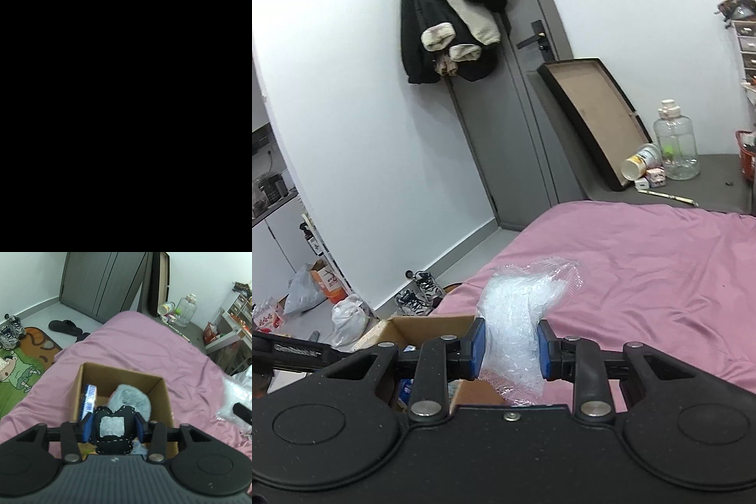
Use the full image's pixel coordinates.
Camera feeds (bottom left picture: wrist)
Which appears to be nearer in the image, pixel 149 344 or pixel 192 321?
pixel 149 344

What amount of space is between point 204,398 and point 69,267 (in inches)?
58.71

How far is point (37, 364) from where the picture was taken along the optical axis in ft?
2.574

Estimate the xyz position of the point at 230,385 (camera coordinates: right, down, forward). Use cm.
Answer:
(47.6, 3.0, 53.1)

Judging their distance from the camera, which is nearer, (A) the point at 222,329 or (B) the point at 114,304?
(A) the point at 222,329

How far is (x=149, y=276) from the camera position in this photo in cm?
60.2

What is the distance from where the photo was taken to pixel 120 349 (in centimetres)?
41.1

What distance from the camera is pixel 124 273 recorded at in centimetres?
93.3

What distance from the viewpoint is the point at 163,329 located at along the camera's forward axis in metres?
0.582

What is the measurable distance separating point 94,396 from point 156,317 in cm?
67.9

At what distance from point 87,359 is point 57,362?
7.6 cm

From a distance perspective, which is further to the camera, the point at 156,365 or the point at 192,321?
the point at 192,321

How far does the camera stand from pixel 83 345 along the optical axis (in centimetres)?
37.3

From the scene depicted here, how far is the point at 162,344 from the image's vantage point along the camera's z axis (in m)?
0.517

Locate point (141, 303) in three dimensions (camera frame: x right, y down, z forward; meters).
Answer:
(0.087, -0.382, 0.670)

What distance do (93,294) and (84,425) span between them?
1.344m

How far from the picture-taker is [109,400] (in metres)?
0.241
